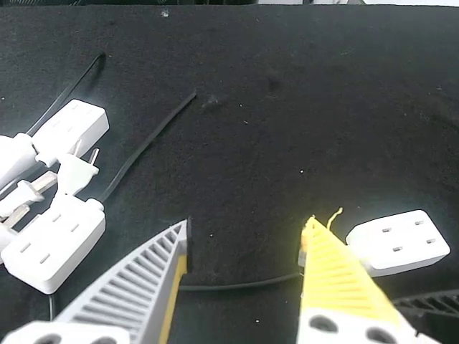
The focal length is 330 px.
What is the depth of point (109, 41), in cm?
32.2
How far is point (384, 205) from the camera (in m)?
0.222
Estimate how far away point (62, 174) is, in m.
0.208
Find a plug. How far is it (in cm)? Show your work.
Pixel: (400, 243)
Edges: (390, 215), (404, 271)
Apparent size = √((404 - 390)² + (271 - 215)²) = 58 px
True size ≈ 3.2 cm
Depth = focal length · true size / apparent size = 330 · 3.2 / 58 = 18.2 cm
